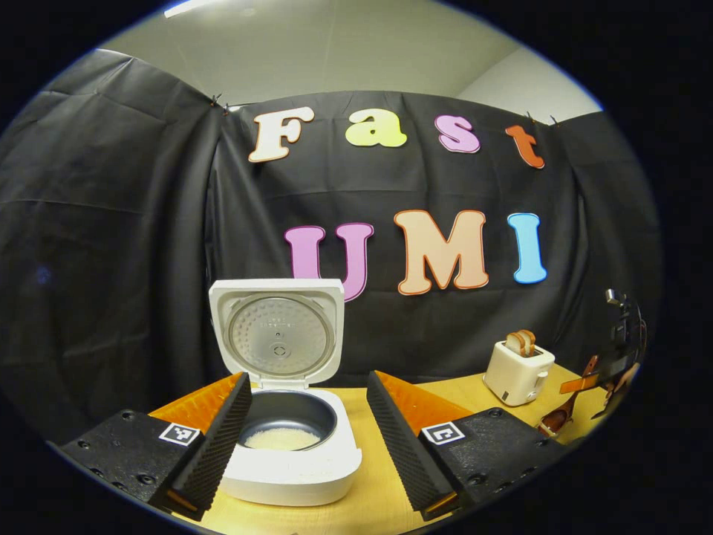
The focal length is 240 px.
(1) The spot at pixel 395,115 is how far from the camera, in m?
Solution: 0.748 m.
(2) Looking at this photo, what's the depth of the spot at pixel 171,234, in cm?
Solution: 58.5 cm.
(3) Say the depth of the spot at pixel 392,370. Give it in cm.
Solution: 77.9 cm.
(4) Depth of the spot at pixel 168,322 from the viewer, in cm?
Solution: 54.8 cm.
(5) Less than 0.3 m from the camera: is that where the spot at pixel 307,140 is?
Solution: Nope.
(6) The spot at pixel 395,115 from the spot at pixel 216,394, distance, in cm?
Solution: 102.5 cm.
